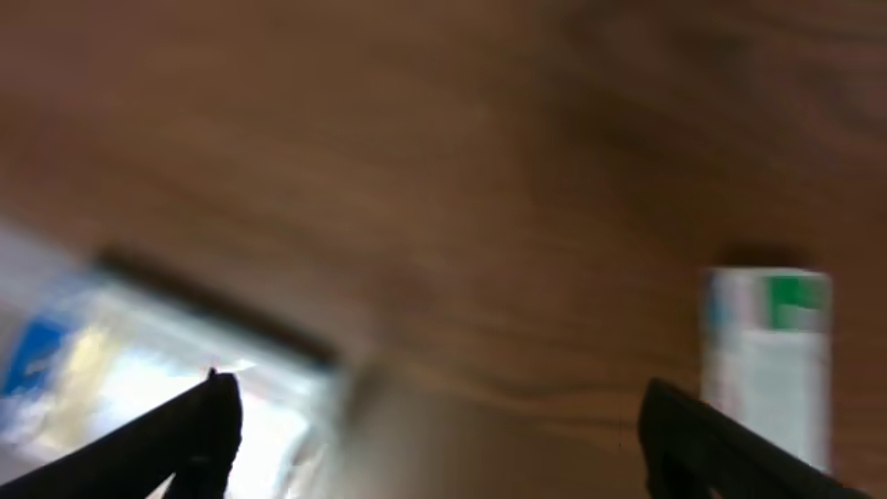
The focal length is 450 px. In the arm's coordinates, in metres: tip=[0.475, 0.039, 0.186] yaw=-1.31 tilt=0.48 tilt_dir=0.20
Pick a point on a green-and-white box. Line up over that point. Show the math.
Green-and-white box: pixel (765, 366)
Going straight down, the gripper lands at: (431, 317)
Error right in the picture ≈ 0.198 m
Error up in the picture ≈ -0.025 m
Picture right, in the arm's axes = (cos(yaw), sin(yaw)) = (cos(-1.31), sin(-1.31)) = (0.258, -0.966)
Picture up, in the arm's axes = (-sin(yaw), cos(yaw)) = (0.966, 0.258)
Move = error right × picture right + error up × picture up = 0.198 × (0.258, -0.966) + (-0.025) × (0.966, 0.258) = (0.027, -0.198) m
Goal = tip + move = (0.475, 0.039) + (0.027, -0.198) = (0.502, -0.159) m
Length of the move = √(0.027² + (-0.198)²) = 0.200 m
Lined up to begin with (within 0.02 m)? 0.200 ≥ 0.02, so no
